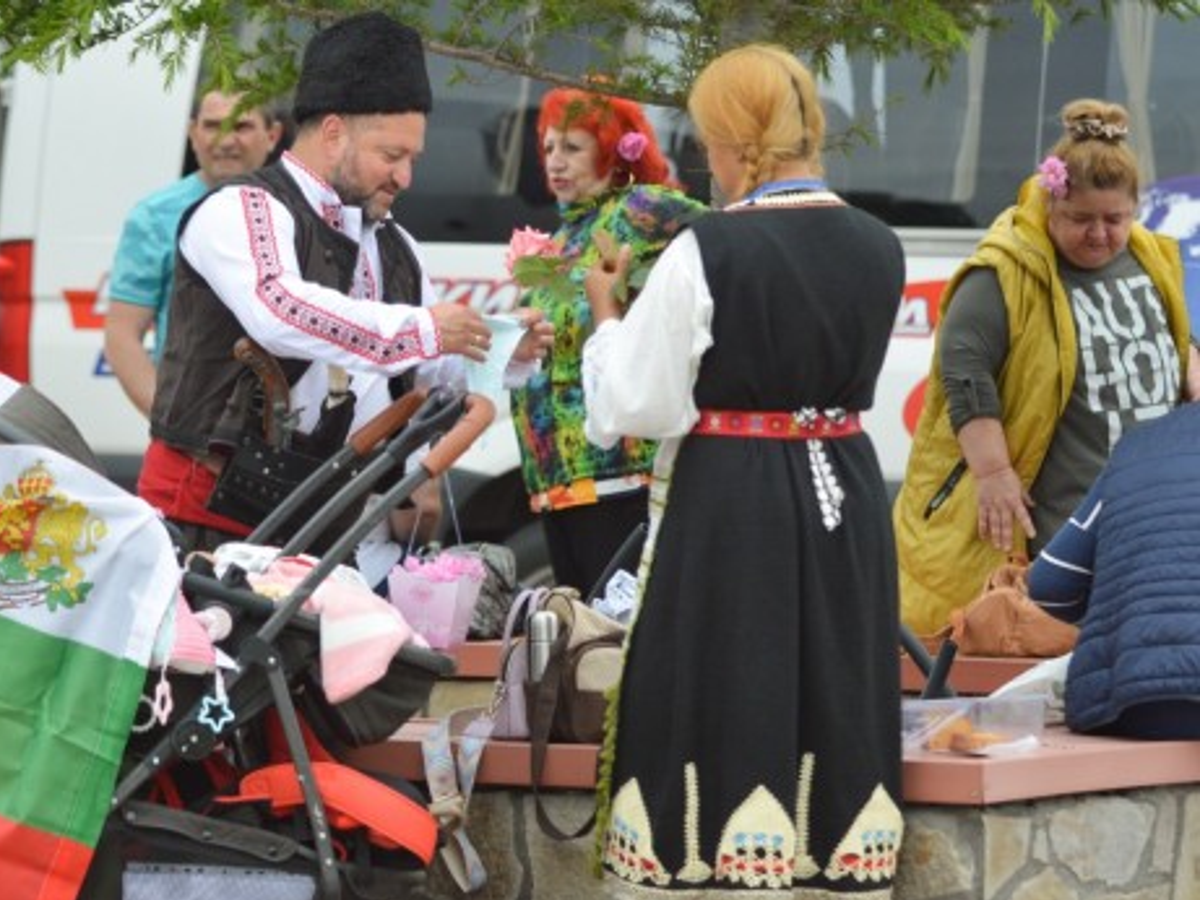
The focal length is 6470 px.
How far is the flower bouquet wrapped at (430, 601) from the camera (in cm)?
1425.6
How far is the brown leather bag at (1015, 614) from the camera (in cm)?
1565.0
